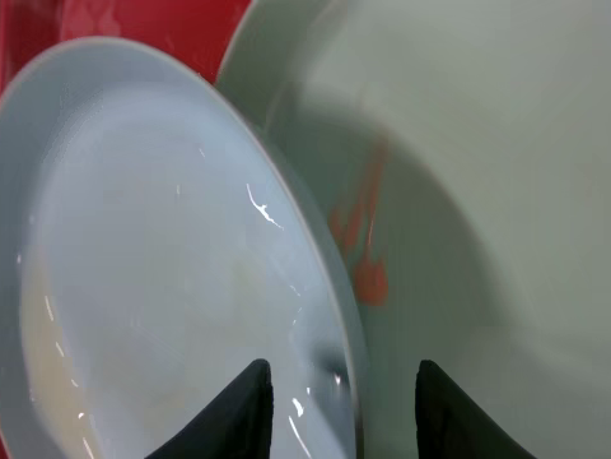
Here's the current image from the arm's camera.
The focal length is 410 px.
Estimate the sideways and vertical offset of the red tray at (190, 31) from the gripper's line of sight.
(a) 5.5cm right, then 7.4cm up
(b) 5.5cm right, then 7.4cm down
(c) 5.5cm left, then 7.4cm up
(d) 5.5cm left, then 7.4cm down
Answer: (c) 5.5cm left, then 7.4cm up
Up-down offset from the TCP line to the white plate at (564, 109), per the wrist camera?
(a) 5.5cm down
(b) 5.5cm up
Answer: (b) 5.5cm up
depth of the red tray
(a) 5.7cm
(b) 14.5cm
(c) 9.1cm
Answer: (b) 14.5cm
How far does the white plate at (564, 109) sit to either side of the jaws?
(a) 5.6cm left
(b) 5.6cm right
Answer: (b) 5.6cm right
